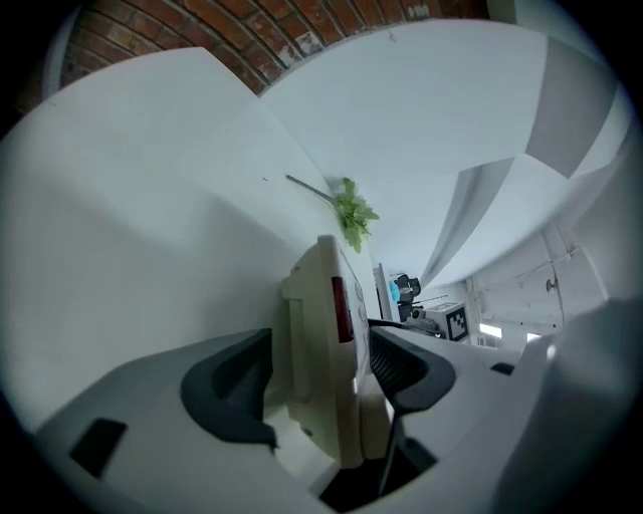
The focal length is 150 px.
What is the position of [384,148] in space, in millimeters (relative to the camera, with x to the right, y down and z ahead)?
(143, -245, 287)

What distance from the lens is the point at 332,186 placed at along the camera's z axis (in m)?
0.390

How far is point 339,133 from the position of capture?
258mm

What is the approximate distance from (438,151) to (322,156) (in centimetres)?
29.1

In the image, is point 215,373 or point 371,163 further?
point 371,163

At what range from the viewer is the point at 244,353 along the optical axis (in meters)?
0.054

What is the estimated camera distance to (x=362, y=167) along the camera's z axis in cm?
33.8

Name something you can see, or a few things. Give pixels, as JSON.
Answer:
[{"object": "telephone", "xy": [327, 342]}]

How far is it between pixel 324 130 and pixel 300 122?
4.8 centimetres

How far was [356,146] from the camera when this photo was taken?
28.6 cm

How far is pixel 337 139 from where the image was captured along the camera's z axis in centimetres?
27.1

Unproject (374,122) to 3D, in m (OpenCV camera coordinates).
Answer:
(0.105, -0.264, 0.234)

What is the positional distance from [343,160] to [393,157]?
4.84 inches

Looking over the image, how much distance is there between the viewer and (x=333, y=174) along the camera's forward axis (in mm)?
357

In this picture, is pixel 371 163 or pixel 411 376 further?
pixel 371 163

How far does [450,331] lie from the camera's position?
0.583 ft

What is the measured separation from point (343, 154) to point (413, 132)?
0.165 metres
